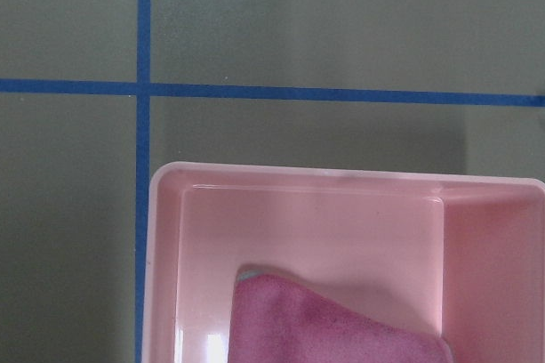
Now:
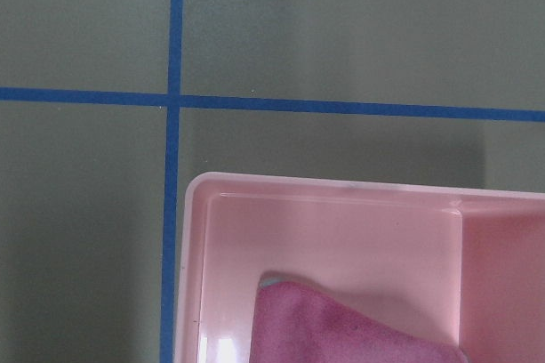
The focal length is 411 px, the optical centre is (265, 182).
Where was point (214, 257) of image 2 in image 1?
[189, 251]
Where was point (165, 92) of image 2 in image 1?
[134, 80]
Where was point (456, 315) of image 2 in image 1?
[439, 304]
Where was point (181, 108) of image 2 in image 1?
[152, 97]
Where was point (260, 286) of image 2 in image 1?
[238, 279]
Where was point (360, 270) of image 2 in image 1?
[341, 260]
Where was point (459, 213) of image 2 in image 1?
[440, 201]
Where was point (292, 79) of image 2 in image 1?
[268, 65]
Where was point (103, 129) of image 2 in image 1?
[70, 120]
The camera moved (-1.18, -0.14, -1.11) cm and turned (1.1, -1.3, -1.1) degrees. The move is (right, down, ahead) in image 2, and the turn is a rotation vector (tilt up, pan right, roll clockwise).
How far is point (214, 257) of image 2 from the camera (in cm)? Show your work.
In image 1: (189, 251)
Lens distortion: small
Corrected for the turn = (189, 251) rotated by (-1.1, 1.3, 1.1) degrees = (197, 257)
Shift in x = 197 − 214 = -17 px
Pixels from centre = 197 − 265 = -68 px
Depth = (focal length × move right − pixels from centre × move ahead) ÷ shift = (411 × (-1.18) − (-68) × (-1.11)) ÷ (-17) = (-484.98 − 75.48) ÷ (-17) = -560.46 ÷ (-17) = 33.0 cm
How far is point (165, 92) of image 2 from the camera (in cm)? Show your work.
In image 1: (134, 80)
Lens distortion: small
Corrected for the turn = (134, 80) rotated by (-1.1, 1.3, 1.1) degrees = (147, 87)
Shift in x = 147 − 165 = -18 px
Pixels from centre = 147 − 265 = -118 px
Depth = (focal length × move right − pixels from centre × move ahead) ÷ shift = (411 × (-1.18) − (-118) × (-1.11)) ÷ (-18) = (-484.98 − 130.98) ÷ (-18) = -615.96 ÷ (-18) = 34.2 cm
